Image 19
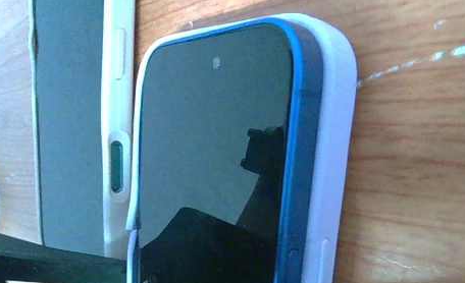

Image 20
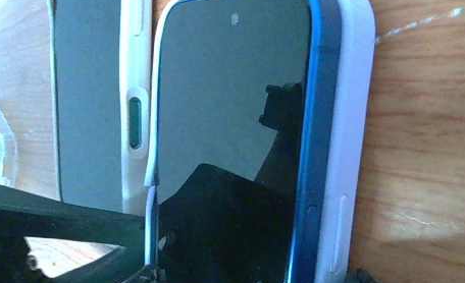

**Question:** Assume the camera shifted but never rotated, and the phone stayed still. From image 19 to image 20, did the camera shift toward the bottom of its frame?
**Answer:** Yes

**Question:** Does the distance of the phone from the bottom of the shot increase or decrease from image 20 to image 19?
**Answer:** Decrease

